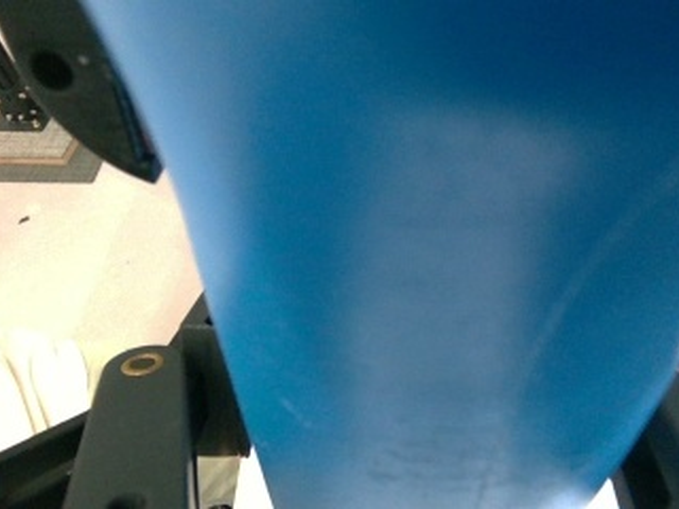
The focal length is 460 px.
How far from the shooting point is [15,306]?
14.27 inches

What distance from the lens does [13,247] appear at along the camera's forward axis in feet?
1.308

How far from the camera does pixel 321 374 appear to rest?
2.37 inches

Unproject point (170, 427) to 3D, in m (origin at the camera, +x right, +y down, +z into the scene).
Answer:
(-0.023, 0.023, 0.062)

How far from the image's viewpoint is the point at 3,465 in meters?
0.063

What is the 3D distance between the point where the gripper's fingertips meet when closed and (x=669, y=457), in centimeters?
6.5

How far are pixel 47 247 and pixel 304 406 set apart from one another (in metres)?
0.418

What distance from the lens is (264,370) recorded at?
2.40 inches

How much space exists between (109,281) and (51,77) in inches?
13.21

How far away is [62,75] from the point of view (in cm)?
7.5

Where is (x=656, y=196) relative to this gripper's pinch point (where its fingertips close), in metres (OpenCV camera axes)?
(0.023, -0.014, -0.066)

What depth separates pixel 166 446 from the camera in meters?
0.058

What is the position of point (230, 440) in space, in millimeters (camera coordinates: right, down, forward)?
(-19, 33, 82)

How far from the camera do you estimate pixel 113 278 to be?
377mm

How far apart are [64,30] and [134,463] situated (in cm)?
6.2

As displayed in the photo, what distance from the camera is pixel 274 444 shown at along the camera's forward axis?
0.073m

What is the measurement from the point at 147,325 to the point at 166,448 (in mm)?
319

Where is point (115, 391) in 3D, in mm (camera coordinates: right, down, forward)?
(-33, 20, 67)
